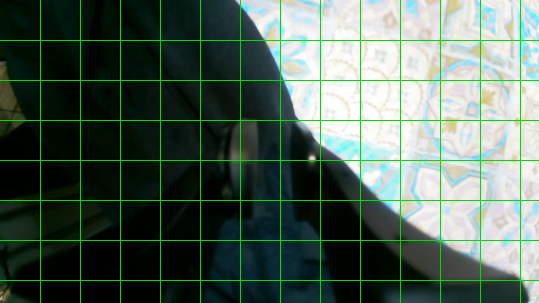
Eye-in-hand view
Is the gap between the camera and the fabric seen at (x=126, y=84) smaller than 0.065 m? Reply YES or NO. NO
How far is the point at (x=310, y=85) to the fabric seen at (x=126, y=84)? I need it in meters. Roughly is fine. 0.12 m
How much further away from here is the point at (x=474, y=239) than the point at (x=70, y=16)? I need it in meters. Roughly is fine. 0.07 m
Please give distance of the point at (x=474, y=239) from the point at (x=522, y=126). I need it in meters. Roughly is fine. 0.11 m
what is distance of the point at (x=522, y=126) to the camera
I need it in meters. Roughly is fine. 0.20 m
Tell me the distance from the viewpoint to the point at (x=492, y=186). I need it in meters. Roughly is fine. 0.20 m
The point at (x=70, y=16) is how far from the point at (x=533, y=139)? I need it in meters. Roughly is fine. 0.36 m
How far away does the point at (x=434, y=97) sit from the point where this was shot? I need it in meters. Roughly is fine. 0.19 m
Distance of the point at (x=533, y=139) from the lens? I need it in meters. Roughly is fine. 0.20 m
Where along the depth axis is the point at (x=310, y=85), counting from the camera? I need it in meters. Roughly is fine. 0.18 m
